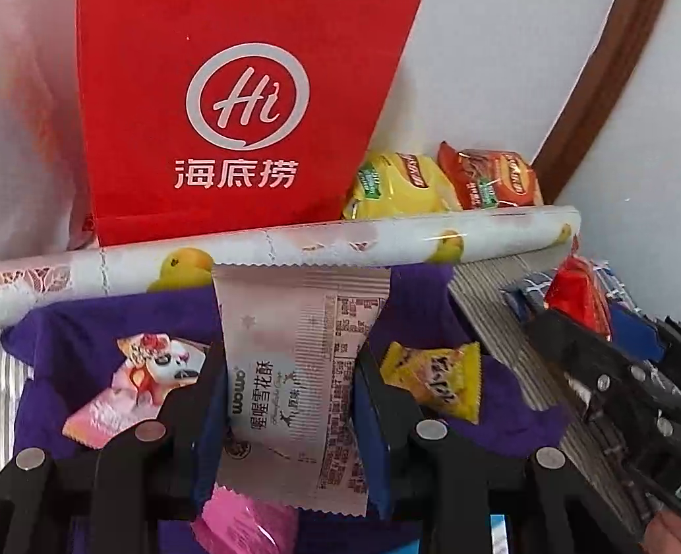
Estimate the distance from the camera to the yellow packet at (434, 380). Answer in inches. Approximately 10.6 inches.
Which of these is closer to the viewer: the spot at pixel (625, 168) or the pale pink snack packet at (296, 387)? The pale pink snack packet at (296, 387).
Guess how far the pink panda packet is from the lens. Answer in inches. Approximately 7.9 inches.
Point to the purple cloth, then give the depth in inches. (65, 341), 8.7 inches
